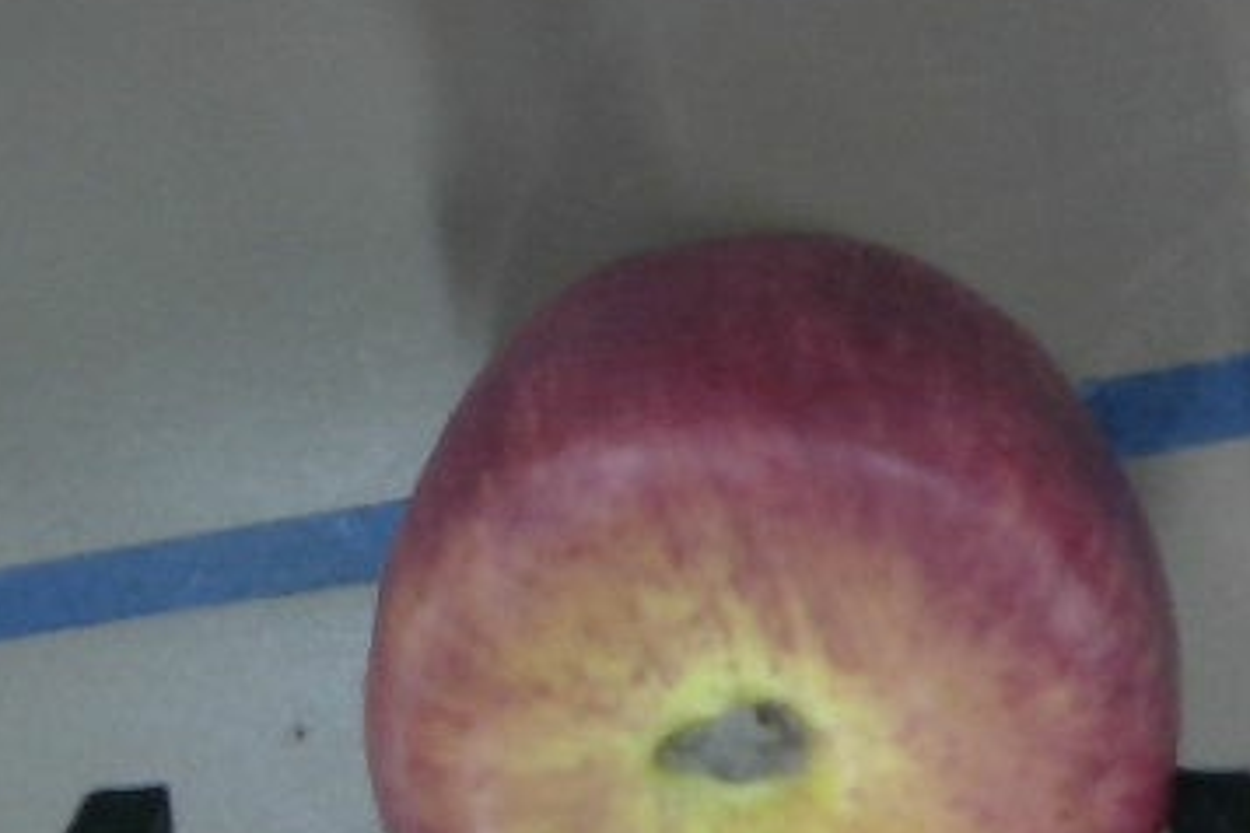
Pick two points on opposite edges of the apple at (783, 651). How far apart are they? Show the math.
Actual span ~ 7.0 cm
Edge pixels: (372, 651), (1174, 651)
Span in the image = 1174 - 372 = 802 px
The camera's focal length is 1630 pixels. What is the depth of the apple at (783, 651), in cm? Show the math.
Depth = focal length * actual span / span in the image = 1630 * 7.0 / 802 = 14.2 cm
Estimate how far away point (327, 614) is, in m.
0.204
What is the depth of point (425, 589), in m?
0.145
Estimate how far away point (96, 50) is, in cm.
18.9
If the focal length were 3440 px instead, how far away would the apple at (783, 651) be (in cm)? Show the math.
Depth = focal length * actual span / span in the image = 3440 * 7.0 / 802 = 30.0 cm
